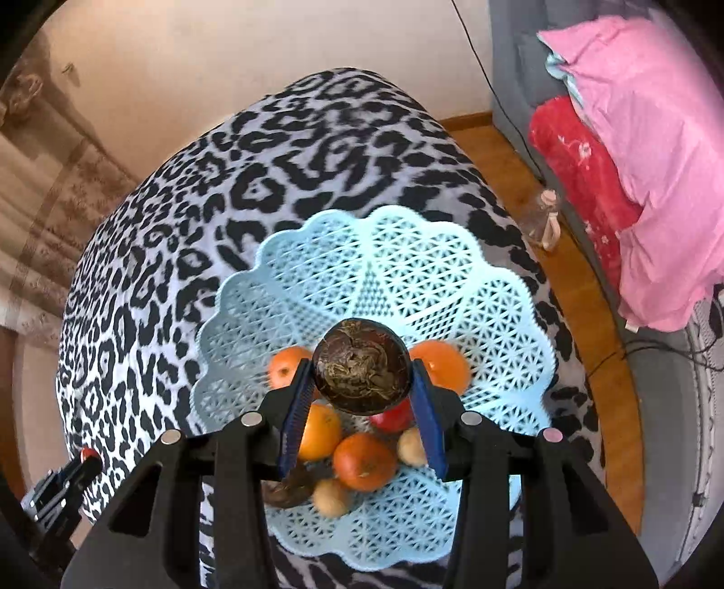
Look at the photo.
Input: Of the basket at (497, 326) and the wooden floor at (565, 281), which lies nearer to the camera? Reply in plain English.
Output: The basket, I think.
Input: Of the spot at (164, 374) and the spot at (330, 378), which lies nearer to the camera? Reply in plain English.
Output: The spot at (330, 378), I think.
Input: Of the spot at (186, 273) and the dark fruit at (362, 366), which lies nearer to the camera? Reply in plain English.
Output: The dark fruit at (362, 366), I think.
